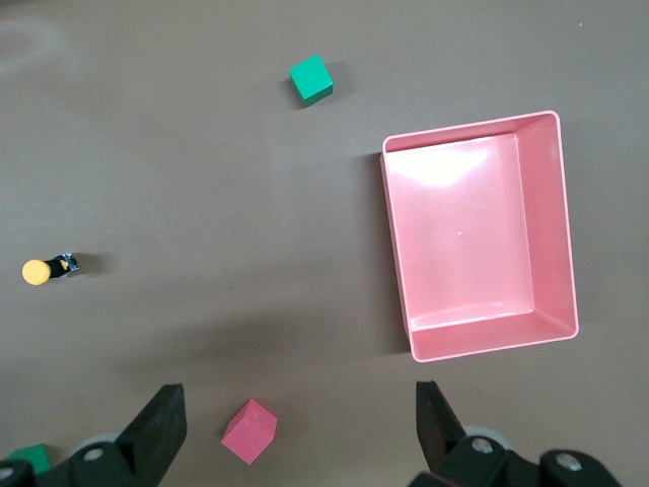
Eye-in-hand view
camera range to the red cube seen at (248, 430): 617 millimetres
camera-to-spot at pixel (423, 186) distance: 630 millimetres
lens-to-spot at pixel (333, 271) distance: 649 millimetres
